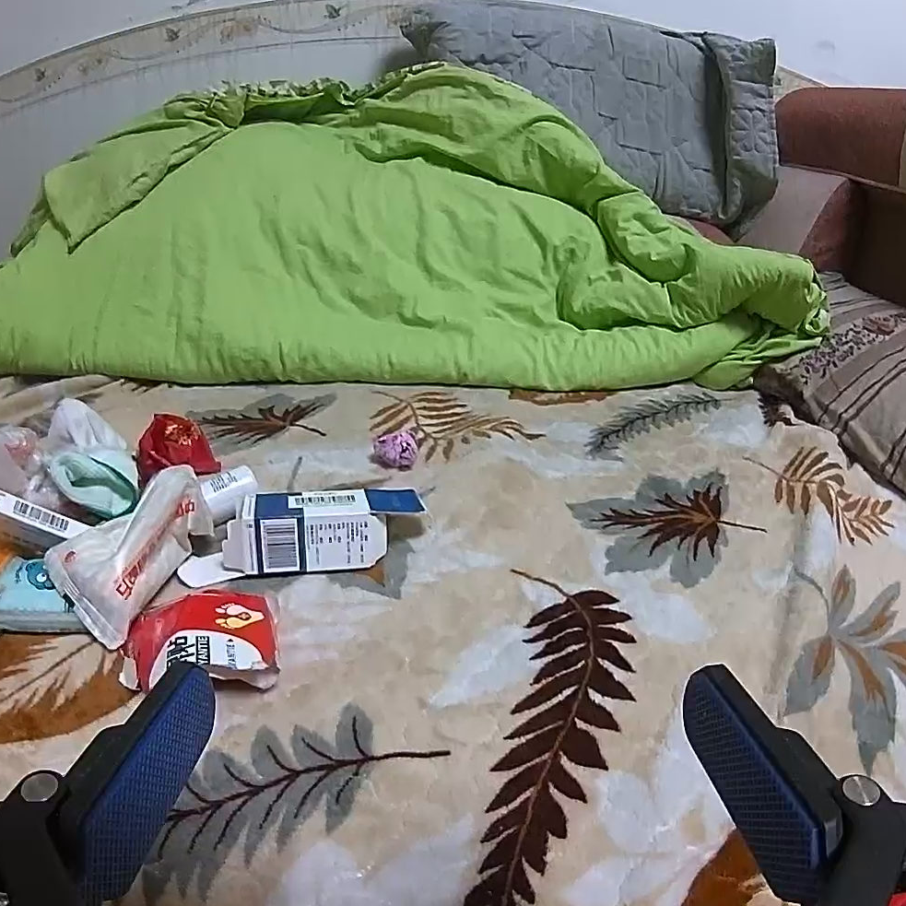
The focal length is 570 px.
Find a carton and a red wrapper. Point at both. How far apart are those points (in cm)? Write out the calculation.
Carton: at (311, 540), depth ≈ 32.0 cm
Red wrapper: at (205, 637), depth ≈ 23.4 cm
Gap in the image plane ≈ 5.0 cm
Depth gap = 32.0 − 23.4 = 8.6 cm
Straight-line distance = √(gap in the image plane² + depth gap²) = √(5.0² + 8.6²) = 9.9 cm
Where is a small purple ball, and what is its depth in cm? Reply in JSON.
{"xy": [394, 450], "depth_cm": 42.8}
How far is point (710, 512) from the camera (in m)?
0.397
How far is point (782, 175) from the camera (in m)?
0.744
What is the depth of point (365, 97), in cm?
74.0
